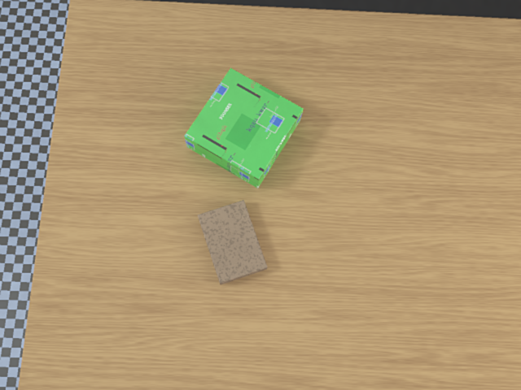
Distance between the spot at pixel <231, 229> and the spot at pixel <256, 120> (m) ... 0.12 metres
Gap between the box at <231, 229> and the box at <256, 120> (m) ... 0.02 metres
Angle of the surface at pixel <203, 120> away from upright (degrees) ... 90 deg
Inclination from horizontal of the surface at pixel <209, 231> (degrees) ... 0 deg
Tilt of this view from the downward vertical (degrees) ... 15 deg
